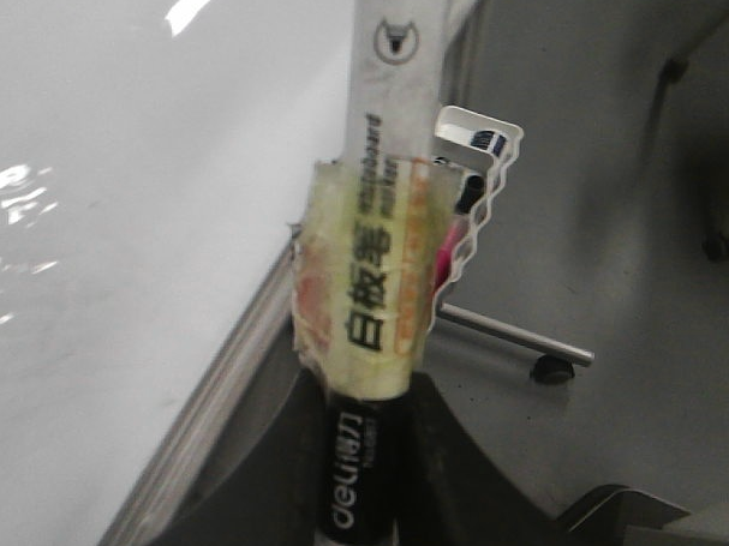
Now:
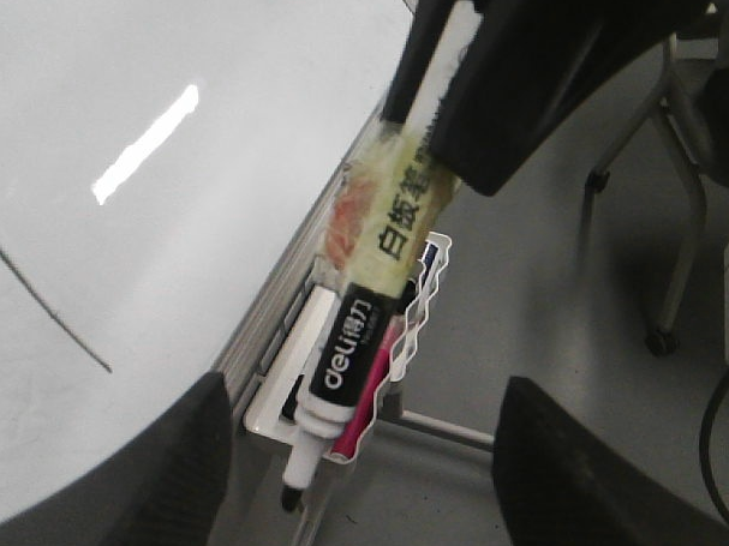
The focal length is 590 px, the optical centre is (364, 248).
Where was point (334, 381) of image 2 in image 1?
moved
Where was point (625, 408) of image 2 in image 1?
[673, 312]
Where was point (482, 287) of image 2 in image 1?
[534, 180]
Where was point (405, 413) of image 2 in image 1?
[445, 304]
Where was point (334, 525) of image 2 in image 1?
hidden
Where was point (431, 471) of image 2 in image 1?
[467, 360]
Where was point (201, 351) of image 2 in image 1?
[257, 255]
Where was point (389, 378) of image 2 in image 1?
[449, 281]
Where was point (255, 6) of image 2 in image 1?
out of view
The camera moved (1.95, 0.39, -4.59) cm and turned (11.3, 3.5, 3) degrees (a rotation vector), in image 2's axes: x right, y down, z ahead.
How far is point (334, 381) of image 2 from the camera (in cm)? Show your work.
Match in image 1: it moved, so can't triangulate
Estimated depth ≈ 15.5 cm
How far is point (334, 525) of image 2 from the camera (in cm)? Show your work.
Match in image 1: hidden, so can't triangulate
Estimated depth ≈ 109.8 cm
